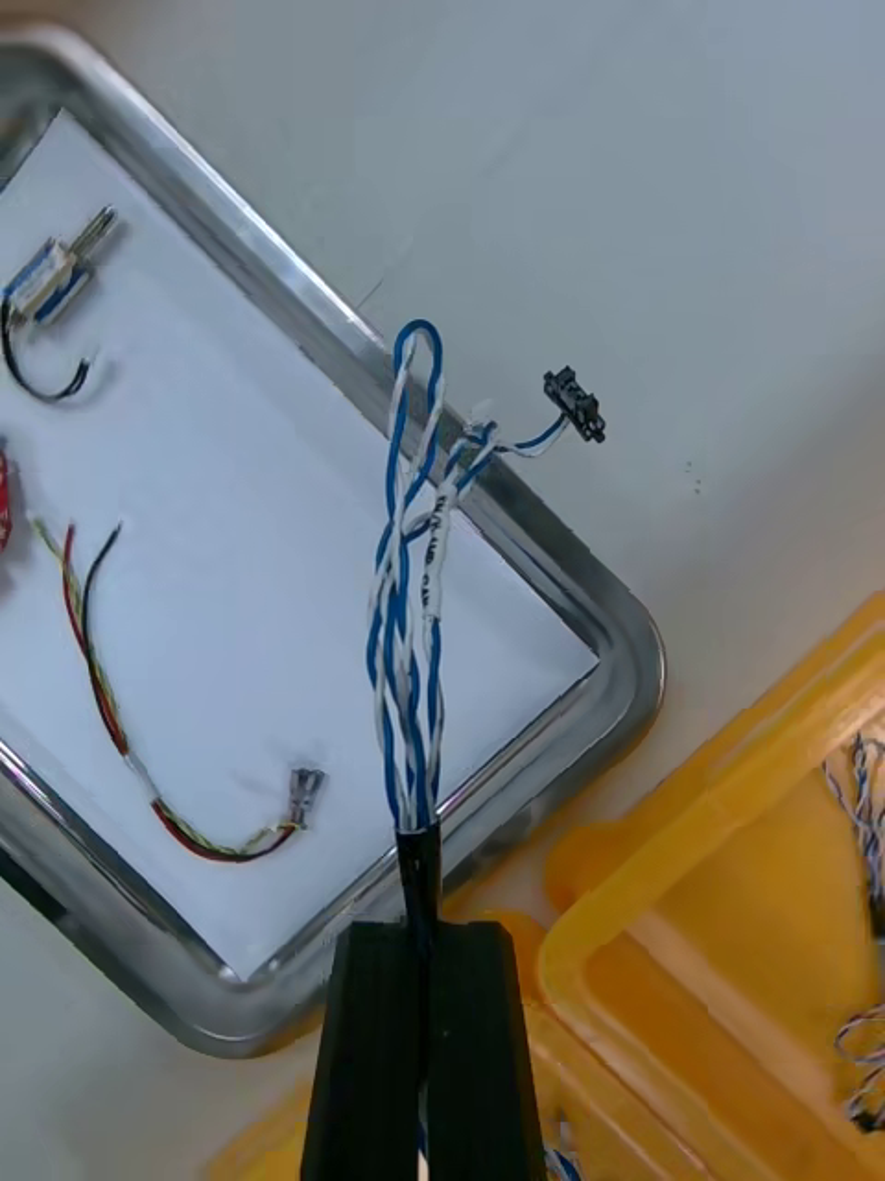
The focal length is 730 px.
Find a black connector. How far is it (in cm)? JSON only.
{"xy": [579, 408], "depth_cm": 28.0}
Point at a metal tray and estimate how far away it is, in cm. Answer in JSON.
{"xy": [41, 846], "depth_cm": 29.9}
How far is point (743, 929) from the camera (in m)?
0.301
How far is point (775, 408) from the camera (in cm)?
27.5
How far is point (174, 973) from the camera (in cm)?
30.4
